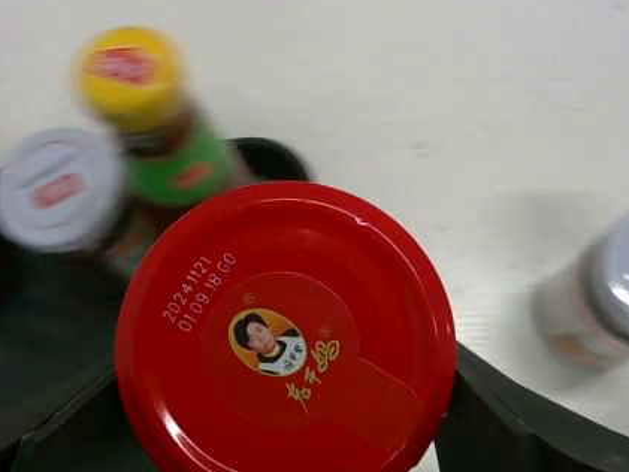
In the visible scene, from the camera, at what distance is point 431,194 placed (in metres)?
0.37

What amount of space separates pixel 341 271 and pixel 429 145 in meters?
0.28

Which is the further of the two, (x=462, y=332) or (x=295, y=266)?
(x=462, y=332)

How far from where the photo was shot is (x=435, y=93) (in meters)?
0.40

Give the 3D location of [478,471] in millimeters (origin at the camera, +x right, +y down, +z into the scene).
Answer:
(29, 42, 101)

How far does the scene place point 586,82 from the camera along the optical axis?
39.5 cm

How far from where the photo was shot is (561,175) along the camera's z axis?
37.2 cm

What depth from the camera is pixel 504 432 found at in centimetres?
8.7

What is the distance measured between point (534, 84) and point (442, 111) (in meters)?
0.06

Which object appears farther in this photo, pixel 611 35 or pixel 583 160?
pixel 611 35

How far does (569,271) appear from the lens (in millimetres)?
292

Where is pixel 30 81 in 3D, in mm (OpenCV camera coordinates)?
(-198, -107, 413)

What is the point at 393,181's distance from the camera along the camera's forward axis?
0.38m

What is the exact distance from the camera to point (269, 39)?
417 mm

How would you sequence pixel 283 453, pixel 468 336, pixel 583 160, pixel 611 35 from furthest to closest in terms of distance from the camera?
pixel 611 35
pixel 583 160
pixel 468 336
pixel 283 453

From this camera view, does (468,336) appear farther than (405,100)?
No

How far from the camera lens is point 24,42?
1.395 ft

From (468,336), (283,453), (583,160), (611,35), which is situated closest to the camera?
(283,453)

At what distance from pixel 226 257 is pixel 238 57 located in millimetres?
327

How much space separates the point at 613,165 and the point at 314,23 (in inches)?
8.67

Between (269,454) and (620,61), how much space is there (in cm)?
39.7

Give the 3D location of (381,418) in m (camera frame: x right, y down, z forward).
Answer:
(0.012, 0.033, 0.106)
